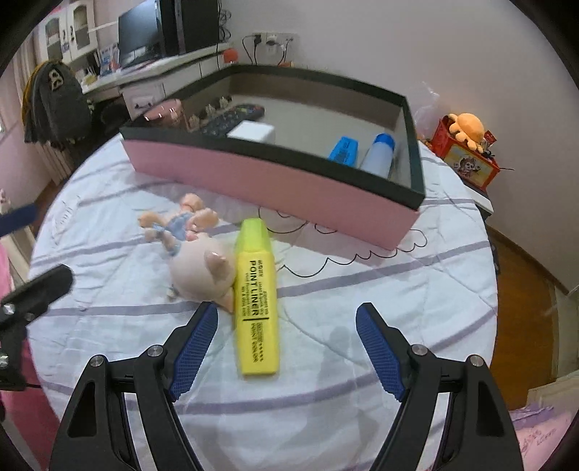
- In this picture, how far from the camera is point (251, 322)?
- 4.7 inches.
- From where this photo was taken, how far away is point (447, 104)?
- 26.4 inches.
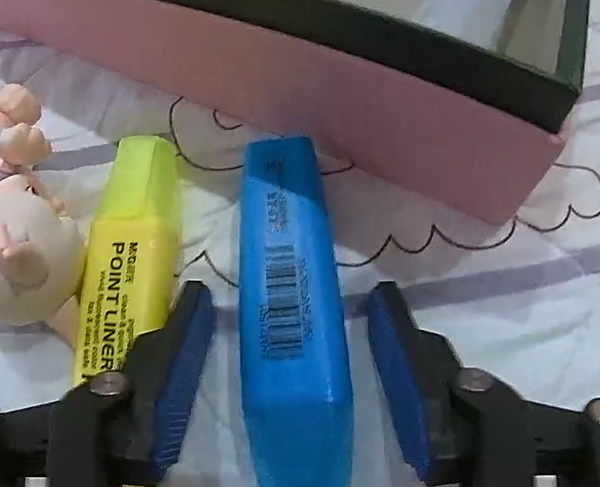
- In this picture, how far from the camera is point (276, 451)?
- 3.6 inches.
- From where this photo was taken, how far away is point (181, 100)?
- 5.9 inches.
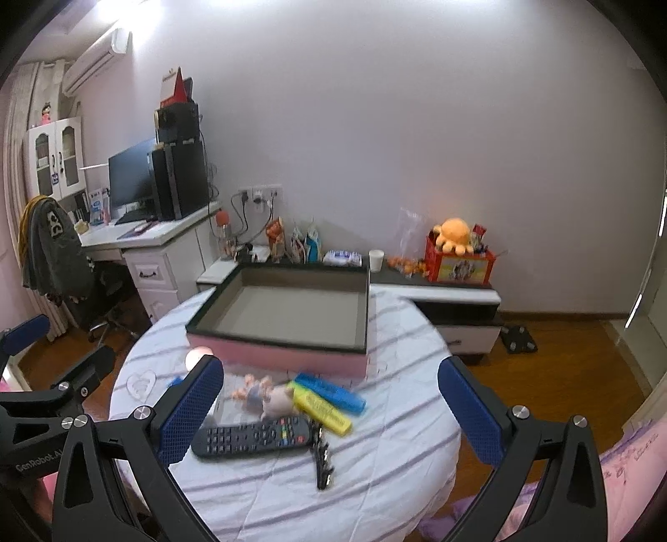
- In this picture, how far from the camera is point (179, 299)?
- 40.3 inches.
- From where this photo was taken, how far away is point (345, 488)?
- 8.2 inches.
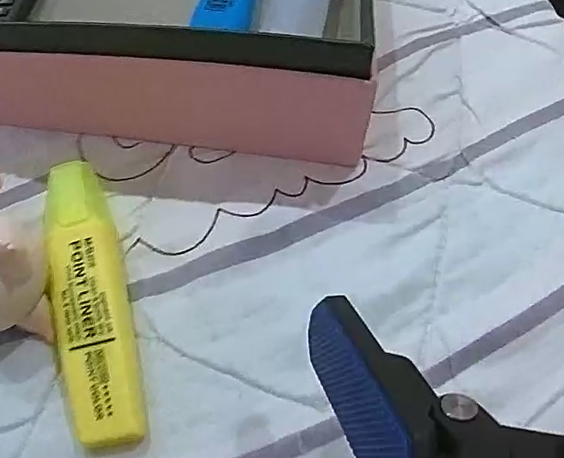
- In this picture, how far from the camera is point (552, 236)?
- 7.4 inches.
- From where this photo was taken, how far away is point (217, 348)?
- 6.5 inches.
